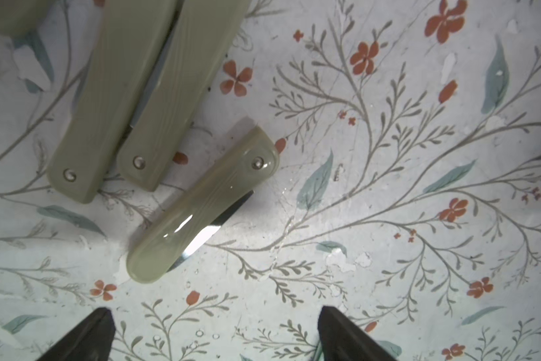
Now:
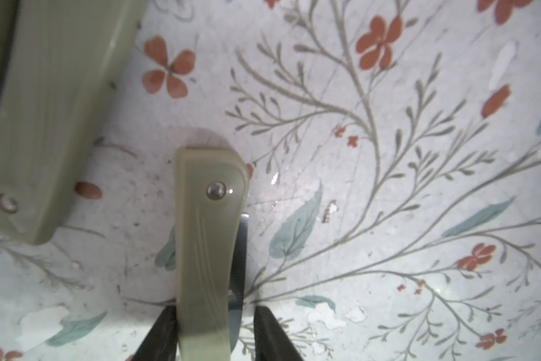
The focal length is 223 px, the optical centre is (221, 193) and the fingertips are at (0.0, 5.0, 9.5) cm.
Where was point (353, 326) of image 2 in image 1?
[361, 270]
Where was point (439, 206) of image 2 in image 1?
[418, 168]
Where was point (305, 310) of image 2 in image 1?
[324, 254]
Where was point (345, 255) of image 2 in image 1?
[352, 207]
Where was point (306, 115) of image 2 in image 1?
[320, 105]
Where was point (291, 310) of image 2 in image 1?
[313, 253]
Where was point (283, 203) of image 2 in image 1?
[306, 166]
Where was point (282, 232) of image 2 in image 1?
[305, 189]
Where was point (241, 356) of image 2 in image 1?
[274, 296]
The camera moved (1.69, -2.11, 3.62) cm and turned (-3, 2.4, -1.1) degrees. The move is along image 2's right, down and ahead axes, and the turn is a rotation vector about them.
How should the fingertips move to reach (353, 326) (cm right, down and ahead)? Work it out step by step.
In image 1: (361, 270)
Lens distortion: small
With the camera's turn undone = (361, 270) rotated by (3, -2.4, 1.1) degrees = (345, 258)
Shift in y = 258 − 326 = -68 px
Pixels from centre = 258 − 193 = 65 px
Depth = (focal length × move down − pixels from centre × move ahead) / shift = (223 × (-2.11) − 65 × 3.62) / (-68) = (-470.53 − 235.3) / (-68) = -705.83 / (-68) = 10.4 cm
Right of the camera ≈ 6.2 cm
Down from the camera ≈ 5.8 cm
Offset = (right, down, depth) − fingertips = (6.2, 5.8, 10.4) − (0.0, 5.0, 9.5) = (6.2, 0.8, 0.9) cm
Would the fingertips close on that exact spot? no
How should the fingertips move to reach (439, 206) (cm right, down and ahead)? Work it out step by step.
In image 1: (418, 168)
Lens distortion: small
With the camera's turn undone = (418, 168) rotated by (3, -2.4, 1.1) degrees = (404, 161)
Shift in y = 161 − 206 = -45 px
Pixels from centre = 161 − 193 = -32 px
Depth = (focal length × move down − pixels from centre × move ahead) / shift = (223 × (-2.11) − (-32) × 3.62) / (-45) = (-470.53 − (-115.84)) / (-45) = -354.69 / (-45) = 7.9 cm
Right of the camera = (x − centre x) × depth / focal length = (439 − 221) × 7.9 / 223 = 7.7 cm
Down from the camera = (y − centre y) × depth / focal length = (206 − 193) × 7.9 / 223 = 0.5 cm
Offset = (right, down, depth) − fingertips = (7.7, 0.5, 7.9) − (0.0, 5.0, 9.5) = (7.7, -4.5, -1.6) cm
Would the fingertips close on that exact spot? no
